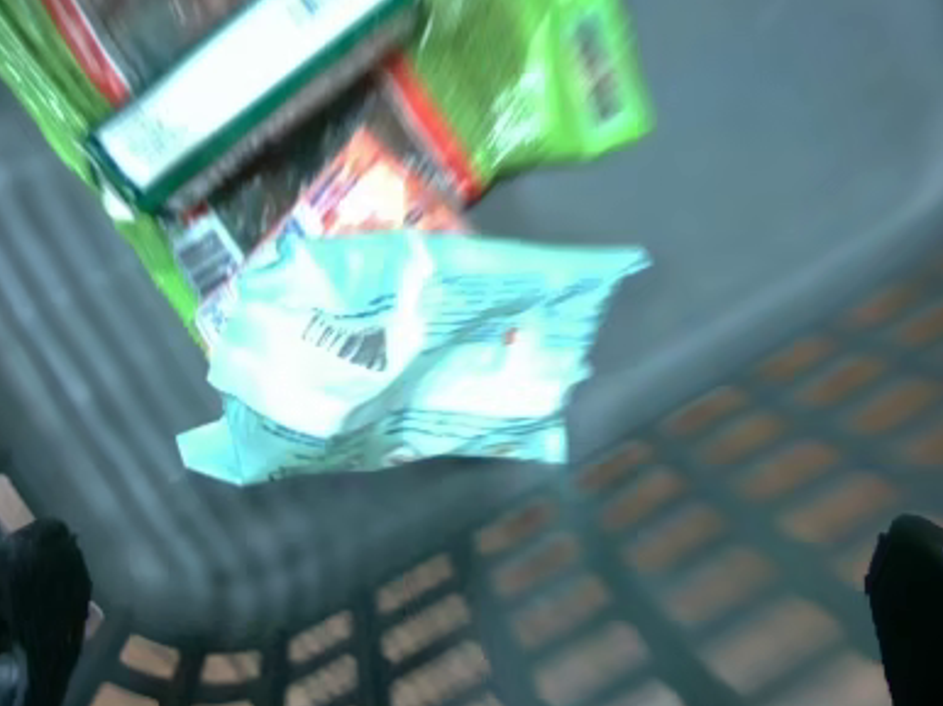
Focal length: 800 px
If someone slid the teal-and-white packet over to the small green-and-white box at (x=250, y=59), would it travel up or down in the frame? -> up
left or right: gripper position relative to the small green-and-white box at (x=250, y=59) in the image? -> right
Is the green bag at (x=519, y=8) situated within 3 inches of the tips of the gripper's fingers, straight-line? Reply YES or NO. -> NO
